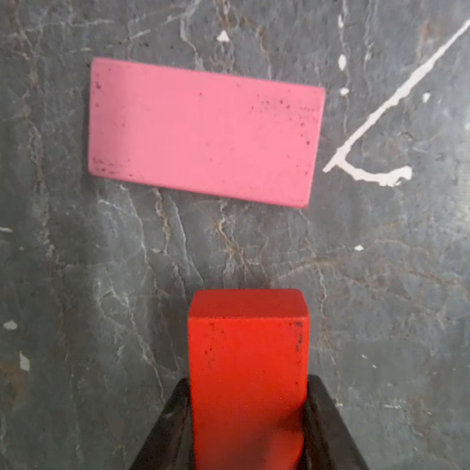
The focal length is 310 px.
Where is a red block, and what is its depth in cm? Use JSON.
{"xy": [249, 328], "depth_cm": 7.3}
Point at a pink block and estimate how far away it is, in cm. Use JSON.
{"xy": [209, 133], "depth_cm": 8.1}
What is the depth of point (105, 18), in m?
0.091
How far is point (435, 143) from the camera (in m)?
0.089
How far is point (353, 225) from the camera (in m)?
0.095
